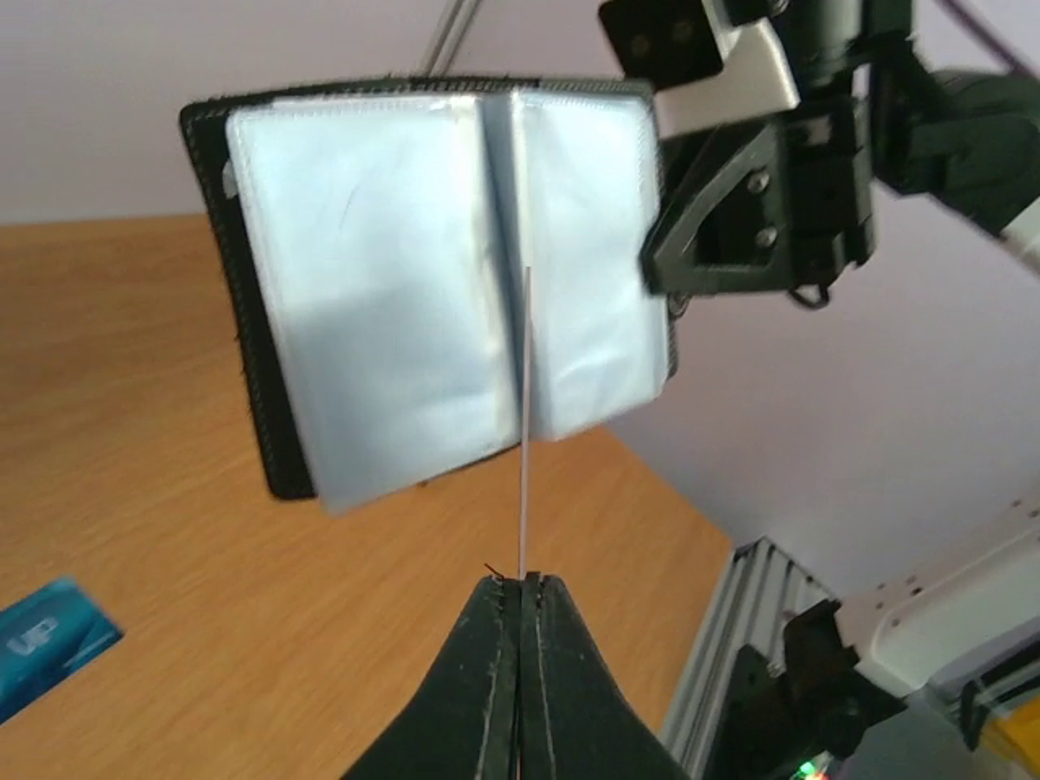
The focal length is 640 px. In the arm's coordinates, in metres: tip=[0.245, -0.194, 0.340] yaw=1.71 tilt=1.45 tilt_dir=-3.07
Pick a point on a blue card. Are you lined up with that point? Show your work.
Blue card: at (49, 642)
Spot straight below the gripper: below the picture
Offset right in the picture ≈ -0.118 m
Offset up in the picture ≈ 0.146 m
Picture right, in the arm's axes = (cos(yaw), sin(yaw)) = (cos(1.71), sin(1.71)) = (-0.139, 0.990)
Picture up, in the arm's axes = (-sin(yaw), cos(yaw)) = (-0.990, -0.139)
Move = offset right × picture right + offset up × picture up = -0.118 × (-0.139, 0.990) + 0.146 × (-0.990, -0.139) = (-0.128, -0.137) m
Target = tip + move = (0.245, -0.194) + (-0.128, -0.137) = (0.117, -0.331) m
Distance to move = √((-0.128)² + (-0.137)²) = 0.187 m
Lined up (within 0.02 m)? 0.187 ≥ 0.02, so no
